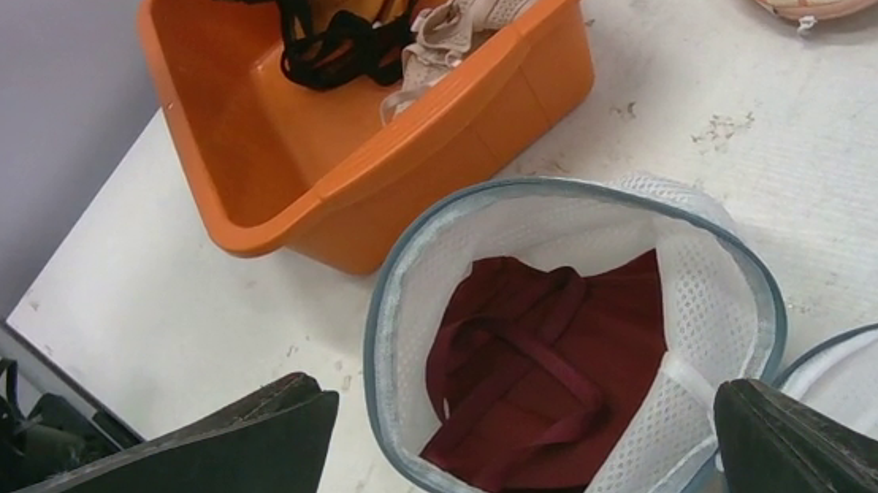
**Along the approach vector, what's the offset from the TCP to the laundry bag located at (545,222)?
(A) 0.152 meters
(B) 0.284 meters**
A

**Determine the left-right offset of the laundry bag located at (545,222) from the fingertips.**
Right by 0.009 meters

